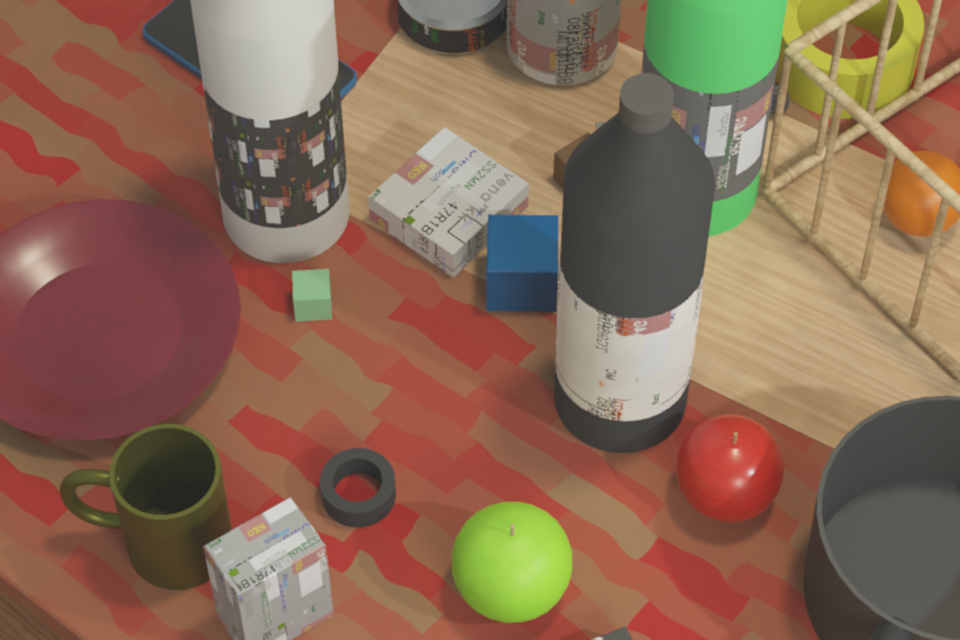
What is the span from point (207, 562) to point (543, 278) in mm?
310

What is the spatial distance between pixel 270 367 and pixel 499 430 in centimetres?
16.0

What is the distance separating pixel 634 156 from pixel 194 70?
0.497 meters

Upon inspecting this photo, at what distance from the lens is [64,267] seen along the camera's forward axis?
1634 mm

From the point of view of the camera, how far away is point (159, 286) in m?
1.627

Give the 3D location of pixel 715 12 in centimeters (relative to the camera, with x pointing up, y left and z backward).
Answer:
(18.8, -14.4, -146.3)

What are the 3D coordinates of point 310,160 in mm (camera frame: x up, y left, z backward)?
(104, 111, -1560)

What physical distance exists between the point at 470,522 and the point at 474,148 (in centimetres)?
31.4

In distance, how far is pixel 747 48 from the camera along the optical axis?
1.495 m

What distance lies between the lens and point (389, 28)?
1.763 m

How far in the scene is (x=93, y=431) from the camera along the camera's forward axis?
1.543 m

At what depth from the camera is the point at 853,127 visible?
169.7cm

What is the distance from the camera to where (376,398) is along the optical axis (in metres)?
1.581

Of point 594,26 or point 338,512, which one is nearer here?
point 338,512

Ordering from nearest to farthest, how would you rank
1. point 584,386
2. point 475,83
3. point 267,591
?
1. point 267,591
2. point 584,386
3. point 475,83

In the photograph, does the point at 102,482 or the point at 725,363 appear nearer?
the point at 102,482

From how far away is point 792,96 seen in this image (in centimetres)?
172.2

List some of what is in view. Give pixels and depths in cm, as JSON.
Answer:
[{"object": "ball", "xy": [918, 199], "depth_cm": 161.0}, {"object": "plate", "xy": [110, 318], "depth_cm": 161.2}]
